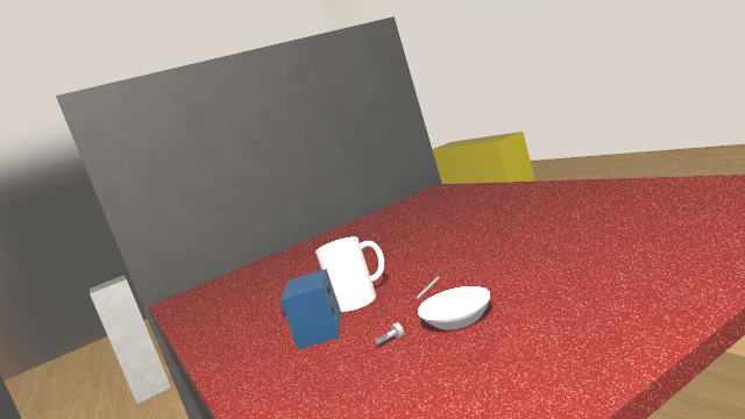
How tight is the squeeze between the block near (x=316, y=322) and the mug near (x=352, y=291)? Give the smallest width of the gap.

0.3 inches.

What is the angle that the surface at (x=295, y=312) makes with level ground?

90 degrees.

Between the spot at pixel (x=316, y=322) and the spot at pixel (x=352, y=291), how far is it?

4.1 inches.

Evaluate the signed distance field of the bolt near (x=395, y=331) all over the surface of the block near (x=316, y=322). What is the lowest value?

3.5 inches.

